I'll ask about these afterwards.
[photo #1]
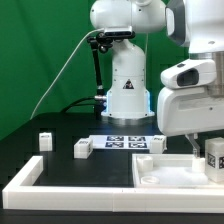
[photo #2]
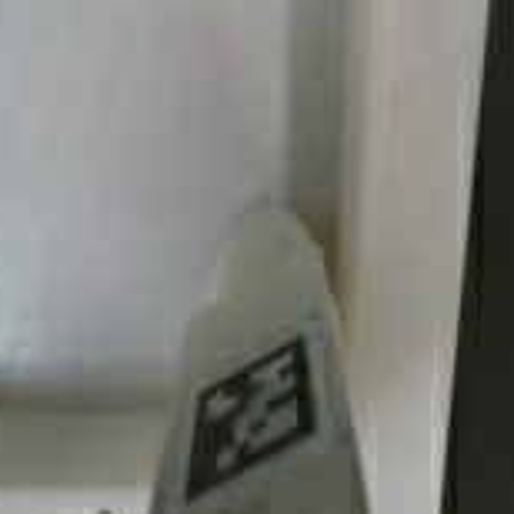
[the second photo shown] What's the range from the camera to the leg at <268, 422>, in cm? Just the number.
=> 8.6
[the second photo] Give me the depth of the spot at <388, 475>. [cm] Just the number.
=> 13.2
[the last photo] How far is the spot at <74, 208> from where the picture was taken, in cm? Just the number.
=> 14.4
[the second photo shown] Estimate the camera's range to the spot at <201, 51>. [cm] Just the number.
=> 14.0
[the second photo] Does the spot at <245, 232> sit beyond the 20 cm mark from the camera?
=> no
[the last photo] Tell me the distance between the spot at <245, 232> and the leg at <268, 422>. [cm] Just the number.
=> 5.9
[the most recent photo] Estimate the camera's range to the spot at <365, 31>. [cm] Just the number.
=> 12.1
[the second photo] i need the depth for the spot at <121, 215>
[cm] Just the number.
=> 14.5
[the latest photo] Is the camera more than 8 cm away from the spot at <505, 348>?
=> yes
